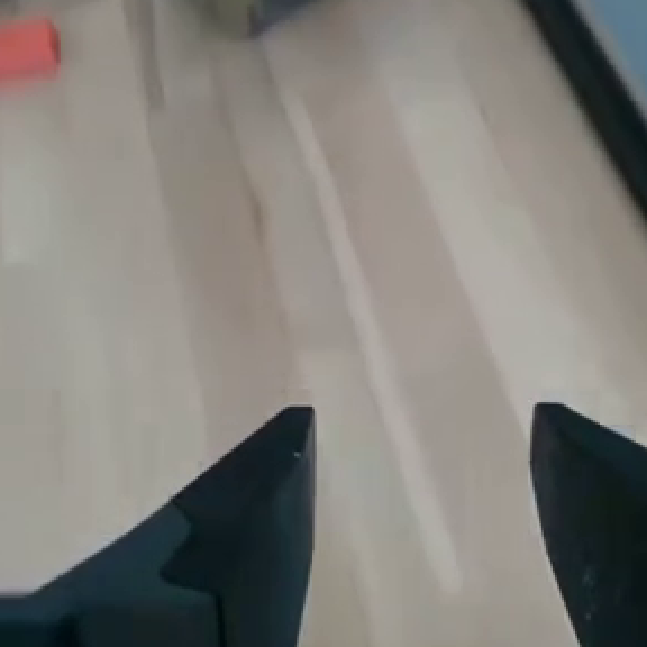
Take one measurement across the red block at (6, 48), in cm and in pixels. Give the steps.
Real size ~ 3.8 cm
Opposite edges: (2, 24), (12, 80)
Apparent size = sqrt((12 - 2)**2 + (80 - 24)**2) = 57 px
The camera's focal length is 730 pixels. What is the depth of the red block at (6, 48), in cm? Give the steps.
Distance from the camera = focal length * real size / apparent size = 730 * 3.8 / 57 = 48.7 cm
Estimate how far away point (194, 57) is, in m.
0.46
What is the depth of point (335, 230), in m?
0.40
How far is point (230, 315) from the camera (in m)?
0.38
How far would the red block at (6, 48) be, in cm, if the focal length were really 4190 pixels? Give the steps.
Distance from the camera = focal length * real size / apparent size = 4190 * 3.8 / 57 = 279.3 cm
